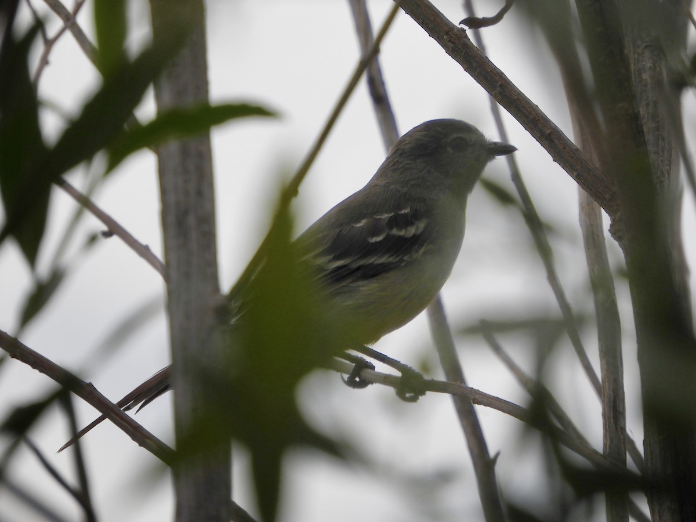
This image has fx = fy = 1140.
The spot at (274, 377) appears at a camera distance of 21.4cm.
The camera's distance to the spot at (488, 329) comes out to 24.5cm.
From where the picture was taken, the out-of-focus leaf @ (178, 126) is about 23.3cm away.
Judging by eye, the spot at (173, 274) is 24.0cm from the camera.
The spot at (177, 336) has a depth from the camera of 23.6cm.
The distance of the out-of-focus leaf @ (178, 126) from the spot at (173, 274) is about 3.1cm.
